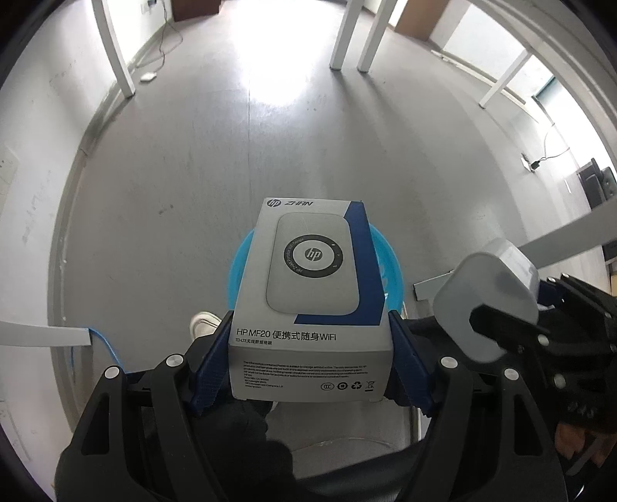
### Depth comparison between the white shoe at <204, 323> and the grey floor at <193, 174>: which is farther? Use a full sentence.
Between the grey floor at <193, 174> and the white shoe at <204, 323>, the one that lies farther from the camera is the grey floor.

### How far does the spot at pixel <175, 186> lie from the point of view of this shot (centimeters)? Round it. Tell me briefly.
The spot at pixel <175, 186> sits 56 centimeters from the camera.

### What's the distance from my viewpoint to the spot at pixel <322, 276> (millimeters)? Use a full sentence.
The distance from the camera to the spot at pixel <322, 276> is 122 millimeters.

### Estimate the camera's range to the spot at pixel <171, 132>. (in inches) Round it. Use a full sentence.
The distance between the lens and the spot at pixel <171, 132> is 24 inches.

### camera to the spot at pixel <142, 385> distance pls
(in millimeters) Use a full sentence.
Measured from the camera, the spot at pixel <142, 385> is 62 millimeters away.

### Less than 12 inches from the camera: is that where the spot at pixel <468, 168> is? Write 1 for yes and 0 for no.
0

